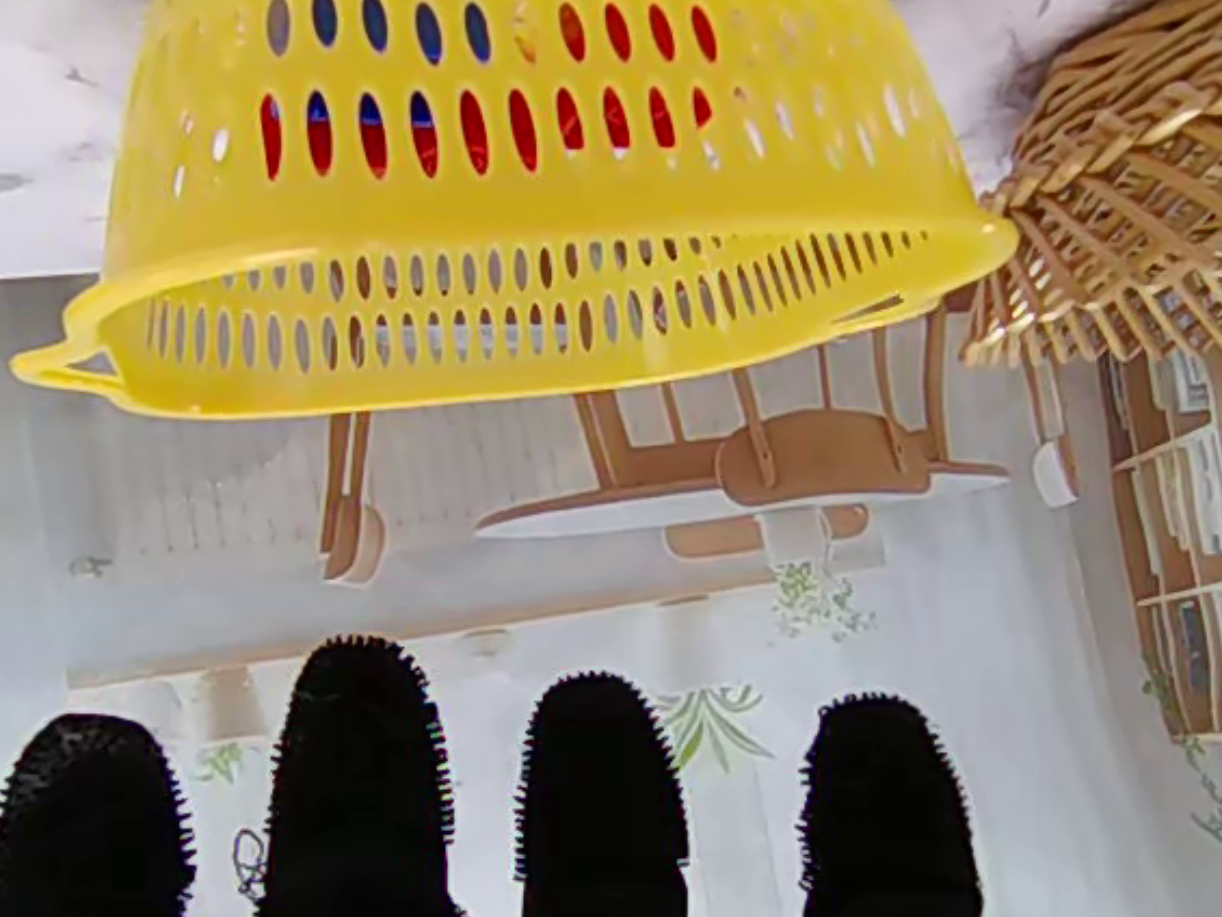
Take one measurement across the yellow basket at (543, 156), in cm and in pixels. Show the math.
Real size ≈ 12.9 cm
Opposite edges: (122, 146), (931, 90)
Size in the image = sqrt((931 - 122)^2 + (146 - 90)^2) = 811 px
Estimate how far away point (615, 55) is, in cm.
17.5
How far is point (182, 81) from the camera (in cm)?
16.8
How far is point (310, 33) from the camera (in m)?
0.17
